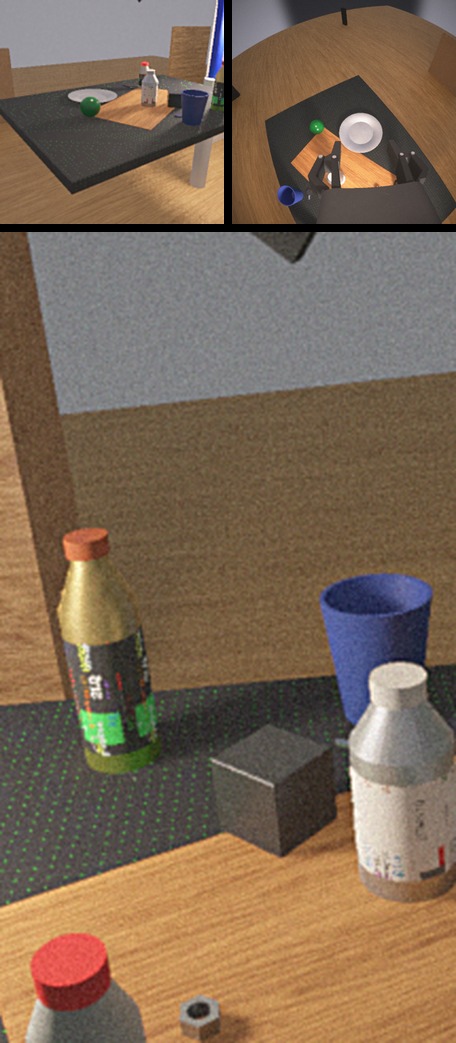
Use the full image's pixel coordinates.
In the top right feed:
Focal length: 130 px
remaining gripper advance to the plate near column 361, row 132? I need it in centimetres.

36.2 centimetres

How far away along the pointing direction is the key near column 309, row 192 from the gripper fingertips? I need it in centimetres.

16.3 centimetres

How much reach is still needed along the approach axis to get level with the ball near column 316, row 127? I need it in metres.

0.340 metres

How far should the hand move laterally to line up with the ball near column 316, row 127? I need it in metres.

0.158 metres left

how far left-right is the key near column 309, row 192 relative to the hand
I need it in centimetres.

18.2 centimetres left

